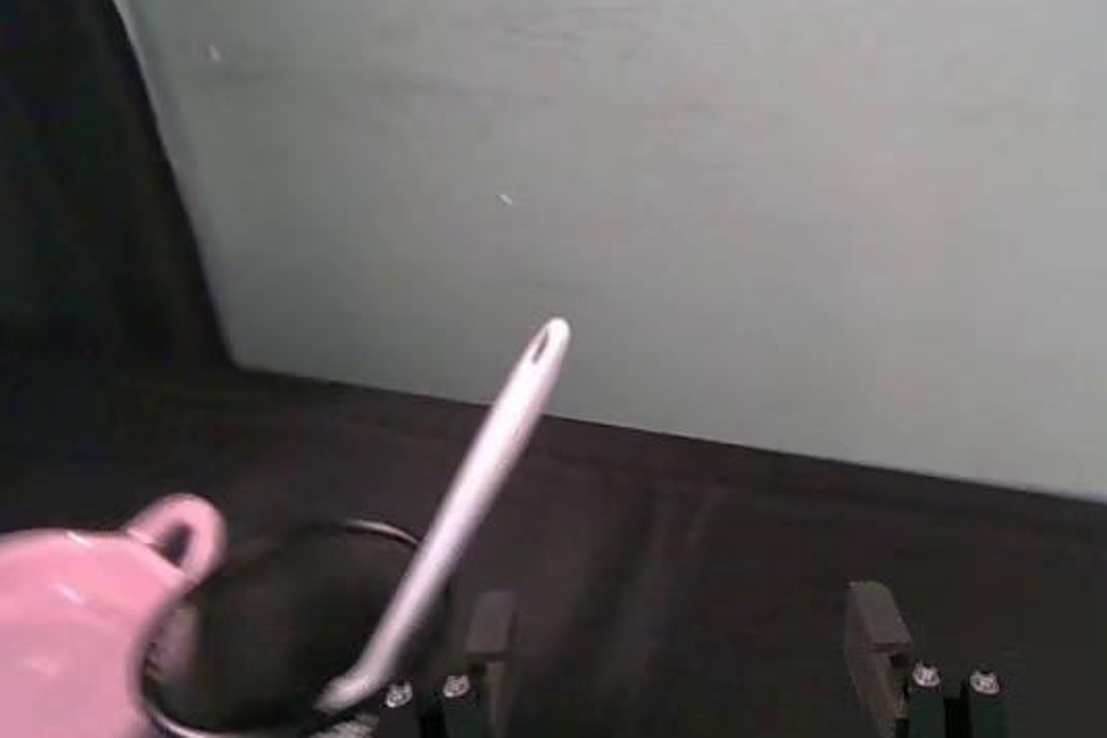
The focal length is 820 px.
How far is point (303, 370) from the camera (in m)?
1.008
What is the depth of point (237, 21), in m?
0.824
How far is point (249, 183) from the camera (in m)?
0.909
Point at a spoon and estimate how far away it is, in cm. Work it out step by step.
Location: (484, 475)
Endpoints: (342, 710), (569, 326)
Span in pixels = √((569 − 342)² + (710 − 326)²) = 446 px
True span ≈ 12.7 cm
Distance from the camera = focal length × true span / span in pixels = 820 × 12.7 / 446 = 23.3 cm
